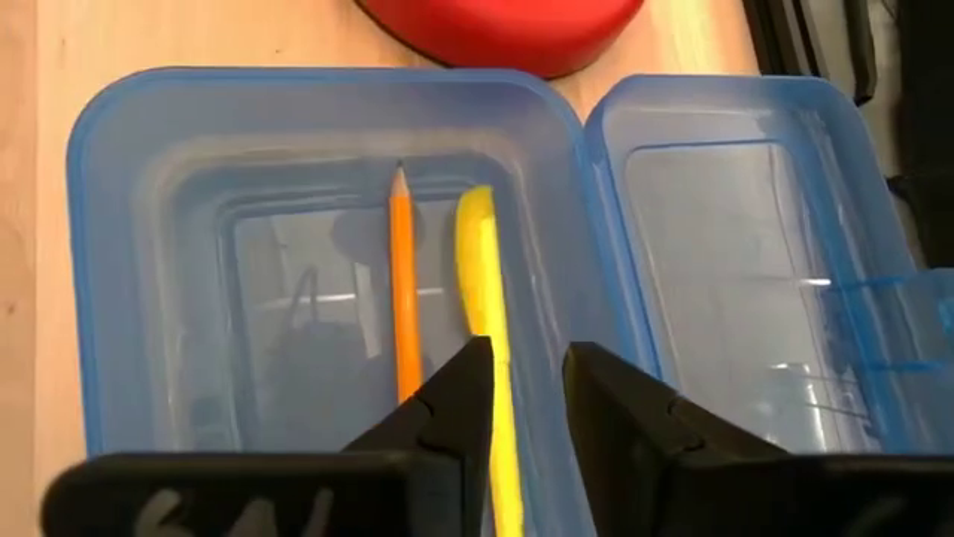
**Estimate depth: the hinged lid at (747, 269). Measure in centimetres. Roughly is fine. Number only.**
21

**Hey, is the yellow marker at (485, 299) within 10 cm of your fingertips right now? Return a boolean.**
true

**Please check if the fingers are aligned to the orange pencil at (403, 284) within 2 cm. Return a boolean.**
false

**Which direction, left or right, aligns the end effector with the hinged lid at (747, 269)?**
right

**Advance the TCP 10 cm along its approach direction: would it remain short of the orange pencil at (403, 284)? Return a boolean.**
false

